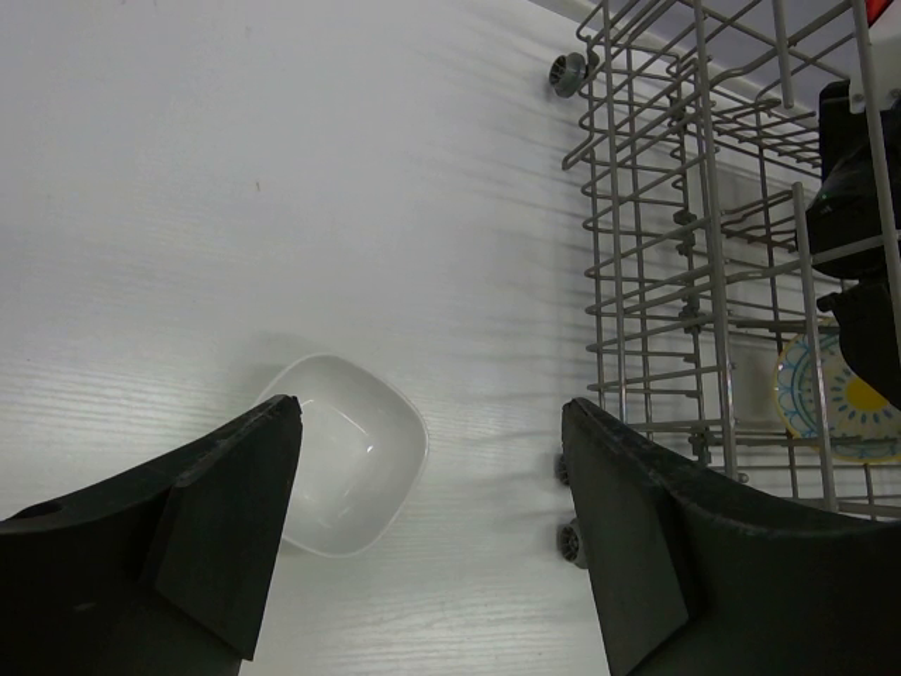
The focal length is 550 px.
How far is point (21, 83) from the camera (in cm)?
31.8
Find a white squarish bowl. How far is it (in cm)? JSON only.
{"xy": [352, 451], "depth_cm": 35.1}
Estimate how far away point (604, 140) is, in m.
0.487
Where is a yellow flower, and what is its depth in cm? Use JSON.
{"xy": [845, 402], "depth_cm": 47.8}
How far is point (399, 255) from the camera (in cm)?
39.6
